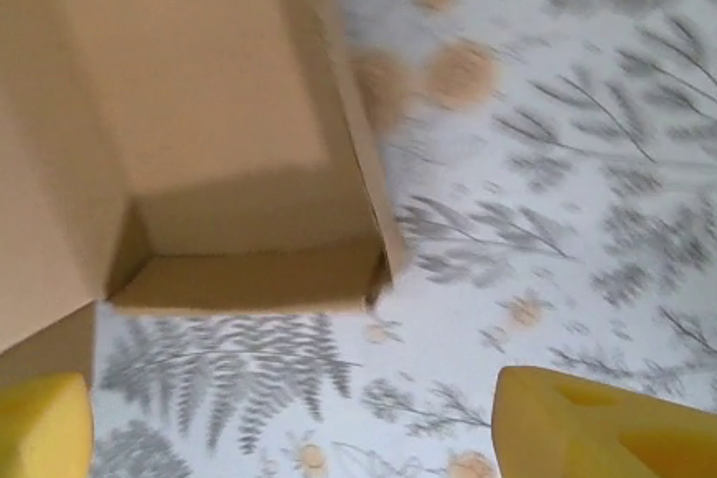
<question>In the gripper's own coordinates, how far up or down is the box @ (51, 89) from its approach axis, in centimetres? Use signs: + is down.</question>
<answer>2.9</answer>
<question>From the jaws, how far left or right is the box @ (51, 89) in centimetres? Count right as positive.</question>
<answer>-11.0</answer>
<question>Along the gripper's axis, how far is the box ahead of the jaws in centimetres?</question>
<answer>22.1</answer>
